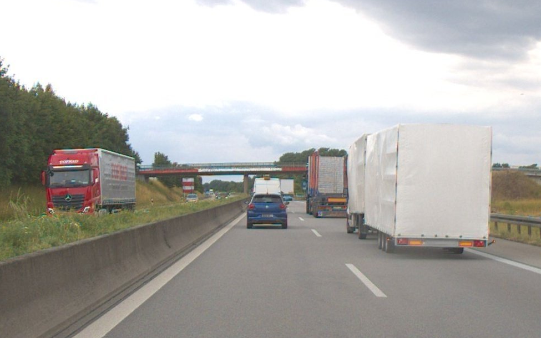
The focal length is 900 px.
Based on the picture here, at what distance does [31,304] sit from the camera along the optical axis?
9.24 meters

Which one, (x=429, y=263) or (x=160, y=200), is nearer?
(x=429, y=263)

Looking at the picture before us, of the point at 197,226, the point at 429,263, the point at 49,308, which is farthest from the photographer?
the point at 197,226

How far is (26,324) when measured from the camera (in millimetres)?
8691

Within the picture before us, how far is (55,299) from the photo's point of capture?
33.2 ft

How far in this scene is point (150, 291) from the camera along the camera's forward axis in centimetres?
1362

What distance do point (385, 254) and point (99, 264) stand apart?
10.4 meters

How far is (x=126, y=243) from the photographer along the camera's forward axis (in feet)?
50.2

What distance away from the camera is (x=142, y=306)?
469 inches

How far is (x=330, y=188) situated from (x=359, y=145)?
32689 mm

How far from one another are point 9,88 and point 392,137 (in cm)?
5686

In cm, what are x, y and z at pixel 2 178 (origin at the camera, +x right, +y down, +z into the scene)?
(-2104, 76, 7111)

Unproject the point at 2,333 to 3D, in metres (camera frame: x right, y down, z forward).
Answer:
(-2.37, 1.40, 7.99)

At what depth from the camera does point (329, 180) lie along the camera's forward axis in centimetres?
6254

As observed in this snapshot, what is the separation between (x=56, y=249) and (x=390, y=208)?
1248 cm

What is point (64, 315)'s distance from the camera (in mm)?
9963

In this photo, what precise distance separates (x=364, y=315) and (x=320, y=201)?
42.0m

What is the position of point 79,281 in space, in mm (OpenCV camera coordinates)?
(-2441, 1376, 11524)

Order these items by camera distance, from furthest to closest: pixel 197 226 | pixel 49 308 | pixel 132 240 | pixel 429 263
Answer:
1. pixel 197 226
2. pixel 429 263
3. pixel 132 240
4. pixel 49 308

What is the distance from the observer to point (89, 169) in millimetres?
49921

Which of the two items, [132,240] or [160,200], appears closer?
[132,240]

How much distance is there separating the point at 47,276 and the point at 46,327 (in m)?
0.93

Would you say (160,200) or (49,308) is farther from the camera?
(160,200)
